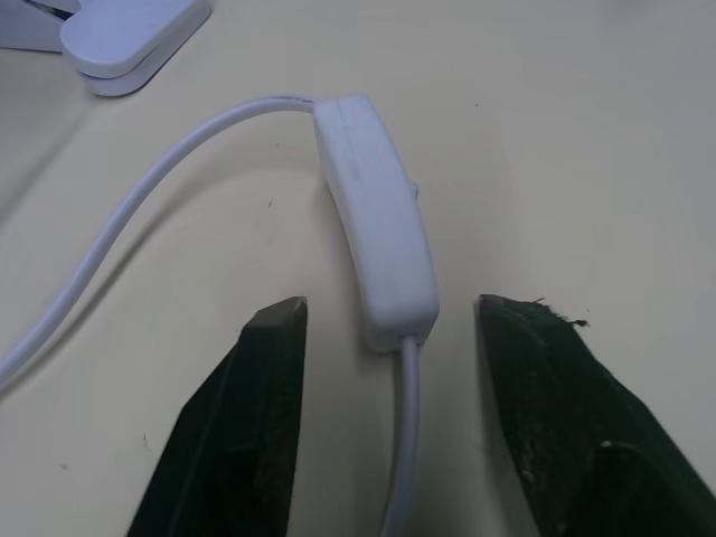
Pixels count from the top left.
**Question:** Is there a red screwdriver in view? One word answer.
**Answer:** No

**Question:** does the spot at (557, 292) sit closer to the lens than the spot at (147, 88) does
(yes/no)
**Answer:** Yes.

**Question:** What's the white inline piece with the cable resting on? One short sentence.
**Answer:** It's resting on a pale, cream-coloured flat surface.

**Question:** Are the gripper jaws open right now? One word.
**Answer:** Yes

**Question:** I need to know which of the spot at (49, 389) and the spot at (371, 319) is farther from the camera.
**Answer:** The spot at (49, 389).

